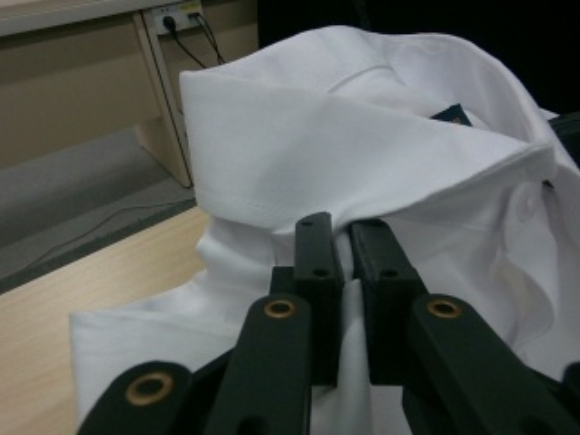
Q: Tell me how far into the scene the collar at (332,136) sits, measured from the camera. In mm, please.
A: about 93 millimeters
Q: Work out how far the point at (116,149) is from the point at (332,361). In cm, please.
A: about 220 centimeters
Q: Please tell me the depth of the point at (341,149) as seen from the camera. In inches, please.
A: about 4 inches
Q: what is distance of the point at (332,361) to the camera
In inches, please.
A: about 3 inches
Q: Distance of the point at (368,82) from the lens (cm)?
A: about 11 centimeters
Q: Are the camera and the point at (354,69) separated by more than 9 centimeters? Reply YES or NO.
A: YES
